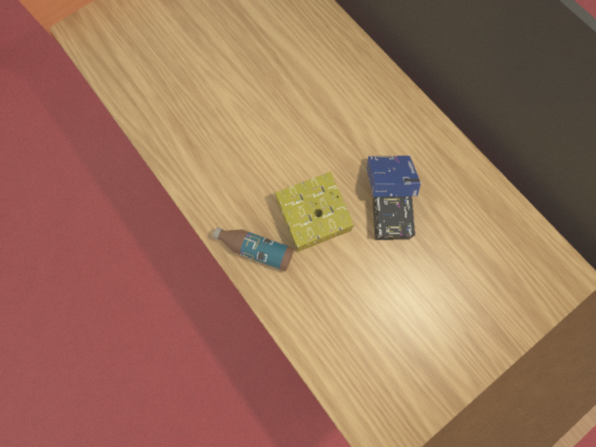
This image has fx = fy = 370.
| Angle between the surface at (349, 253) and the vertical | 90 degrees |
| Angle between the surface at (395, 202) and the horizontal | 0 degrees |
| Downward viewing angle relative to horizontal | 76 degrees |
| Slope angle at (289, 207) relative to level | 0 degrees |
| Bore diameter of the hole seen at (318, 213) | 0.022 metres |
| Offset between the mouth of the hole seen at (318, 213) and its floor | 0.035 metres |
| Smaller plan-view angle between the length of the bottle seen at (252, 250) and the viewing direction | 66 degrees |
